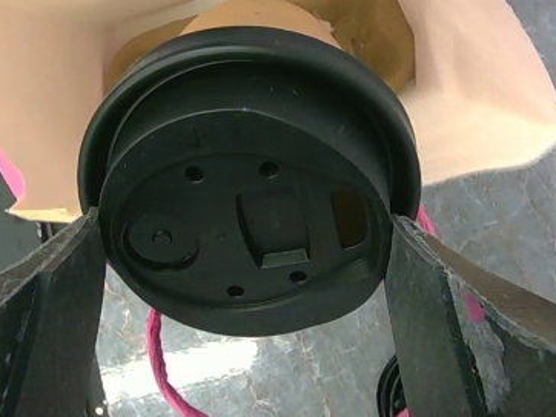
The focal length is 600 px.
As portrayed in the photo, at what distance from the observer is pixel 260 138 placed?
0.129 meters

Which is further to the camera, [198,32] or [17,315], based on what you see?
[198,32]

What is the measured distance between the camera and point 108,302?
47.9cm

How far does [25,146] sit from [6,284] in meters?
0.135

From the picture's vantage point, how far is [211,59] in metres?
0.131

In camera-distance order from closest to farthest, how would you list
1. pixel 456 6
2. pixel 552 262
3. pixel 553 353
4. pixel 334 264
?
pixel 553 353 → pixel 334 264 → pixel 456 6 → pixel 552 262

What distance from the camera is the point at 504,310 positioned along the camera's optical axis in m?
0.090

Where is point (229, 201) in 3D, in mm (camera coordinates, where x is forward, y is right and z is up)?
(141, -11, 2)

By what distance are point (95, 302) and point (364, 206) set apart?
6.4cm

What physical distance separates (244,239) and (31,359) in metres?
0.065

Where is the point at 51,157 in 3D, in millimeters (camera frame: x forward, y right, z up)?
(227, -87, 20)

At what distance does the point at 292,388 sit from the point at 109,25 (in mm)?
319

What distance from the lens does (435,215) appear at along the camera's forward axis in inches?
18.31

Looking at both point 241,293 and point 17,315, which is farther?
point 241,293

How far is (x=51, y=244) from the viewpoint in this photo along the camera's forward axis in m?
0.119

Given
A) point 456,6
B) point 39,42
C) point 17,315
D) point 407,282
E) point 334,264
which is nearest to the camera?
point 17,315

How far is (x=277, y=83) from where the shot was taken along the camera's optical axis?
0.428 feet

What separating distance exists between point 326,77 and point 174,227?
5.1cm

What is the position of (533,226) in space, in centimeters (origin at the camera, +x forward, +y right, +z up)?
(46.1, 19.2, -1.2)

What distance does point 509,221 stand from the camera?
46.2 cm

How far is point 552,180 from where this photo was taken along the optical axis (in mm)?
460

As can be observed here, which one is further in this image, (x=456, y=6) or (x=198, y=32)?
(x=456, y=6)
